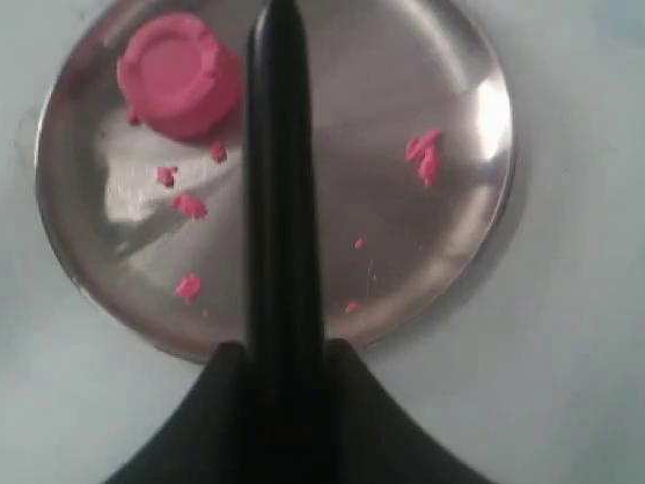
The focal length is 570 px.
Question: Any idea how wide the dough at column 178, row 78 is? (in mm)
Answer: 73 millimeters

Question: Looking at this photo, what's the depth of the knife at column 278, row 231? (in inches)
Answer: 4.2 inches

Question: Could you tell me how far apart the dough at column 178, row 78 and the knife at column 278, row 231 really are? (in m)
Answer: 0.236 meters

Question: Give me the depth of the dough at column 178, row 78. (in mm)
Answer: 317 millimeters

